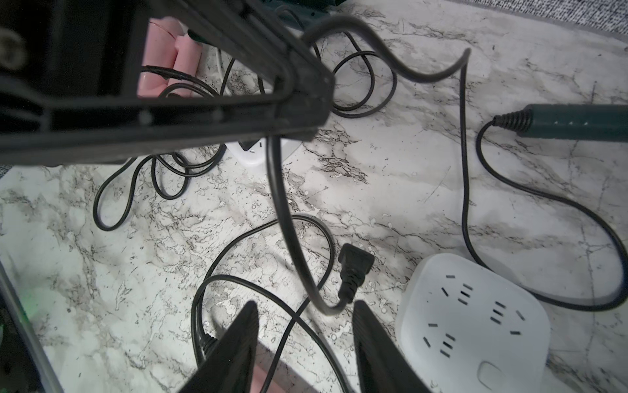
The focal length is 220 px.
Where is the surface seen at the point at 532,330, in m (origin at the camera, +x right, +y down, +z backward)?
(0.182, 0.104, -0.176)

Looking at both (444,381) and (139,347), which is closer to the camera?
(444,381)

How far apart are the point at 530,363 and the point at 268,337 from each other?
224mm

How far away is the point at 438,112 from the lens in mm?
292

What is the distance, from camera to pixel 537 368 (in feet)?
0.551

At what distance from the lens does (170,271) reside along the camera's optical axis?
0.282m

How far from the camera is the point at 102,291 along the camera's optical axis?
11.37 inches

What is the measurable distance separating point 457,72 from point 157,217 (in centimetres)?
46.5

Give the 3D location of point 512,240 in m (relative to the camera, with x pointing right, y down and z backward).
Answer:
(0.213, 0.048, -0.226)

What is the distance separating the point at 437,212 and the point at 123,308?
39.7 centimetres

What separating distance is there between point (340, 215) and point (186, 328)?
8.55 inches

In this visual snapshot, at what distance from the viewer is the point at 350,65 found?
0.347 meters

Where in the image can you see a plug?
(355, 268)

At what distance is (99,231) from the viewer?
1.058 ft

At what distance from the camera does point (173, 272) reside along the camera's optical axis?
28.0 cm

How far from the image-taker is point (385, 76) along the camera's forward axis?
32.7 centimetres

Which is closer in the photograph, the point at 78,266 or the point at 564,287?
the point at 564,287
